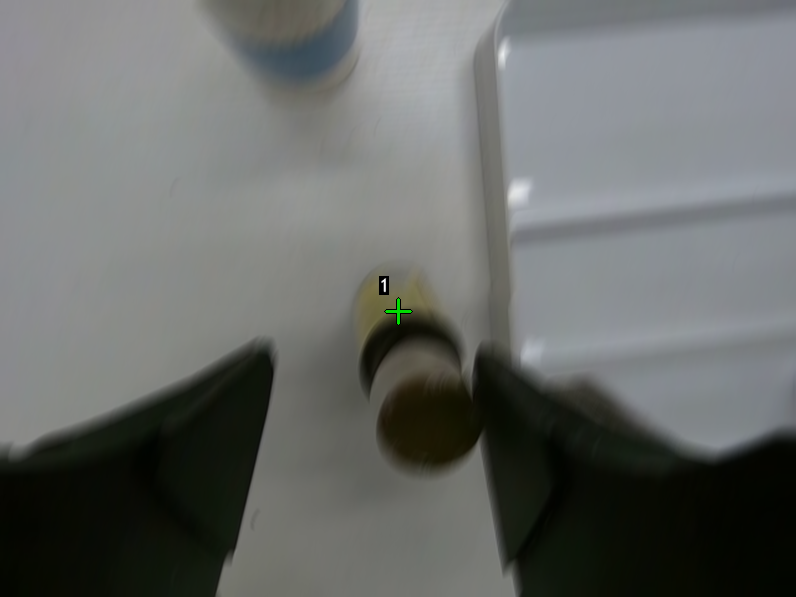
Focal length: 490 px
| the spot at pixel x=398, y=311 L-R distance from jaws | 1 centimetre to the right |
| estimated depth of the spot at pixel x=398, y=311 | 18 centimetres |
